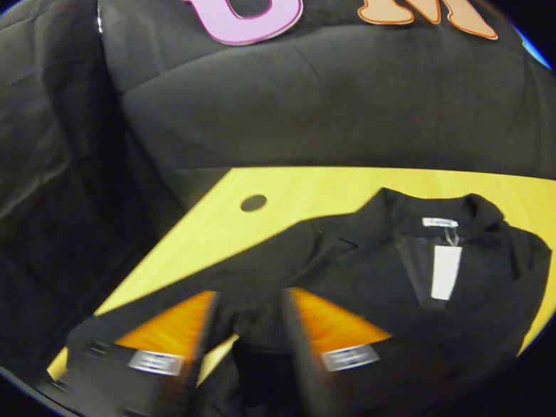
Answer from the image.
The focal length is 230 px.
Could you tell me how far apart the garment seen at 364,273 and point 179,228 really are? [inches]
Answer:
A straight line from the garment seen at 364,273 to point 179,228 would be 14.1 in long.
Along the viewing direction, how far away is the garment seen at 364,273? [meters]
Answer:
In camera coordinates, the garment seen at 364,273 has a depth of 0.252 m.
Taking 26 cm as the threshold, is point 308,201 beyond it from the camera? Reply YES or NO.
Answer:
YES
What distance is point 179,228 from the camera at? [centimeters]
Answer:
The z-distance from the camera to point 179,228 is 44.3 cm.
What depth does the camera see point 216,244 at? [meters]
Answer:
The z-distance from the camera to point 216,244 is 0.378 m.
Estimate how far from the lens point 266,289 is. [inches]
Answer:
The camera is separated from point 266,289 by 10.4 in.
